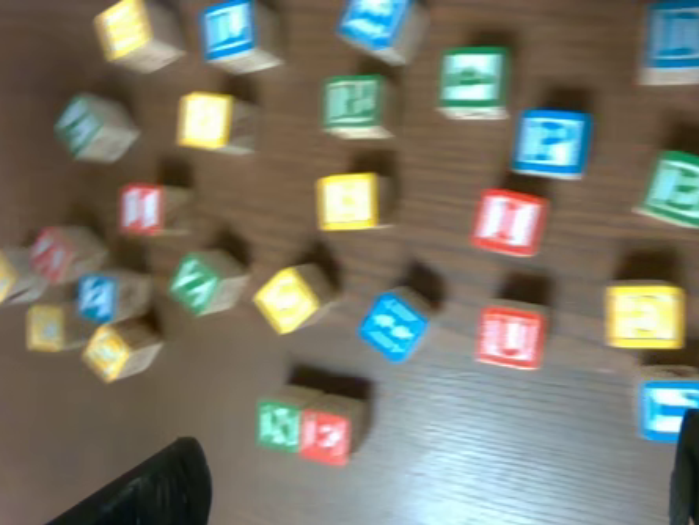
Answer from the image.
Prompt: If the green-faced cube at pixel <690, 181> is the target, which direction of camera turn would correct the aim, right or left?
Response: Right.

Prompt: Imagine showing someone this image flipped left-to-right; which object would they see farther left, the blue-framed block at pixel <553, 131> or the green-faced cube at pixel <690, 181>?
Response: The green-faced cube.

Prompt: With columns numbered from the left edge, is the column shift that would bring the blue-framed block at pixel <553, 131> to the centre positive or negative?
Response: Negative.

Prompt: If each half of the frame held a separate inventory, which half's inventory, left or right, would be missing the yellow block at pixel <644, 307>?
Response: Left.

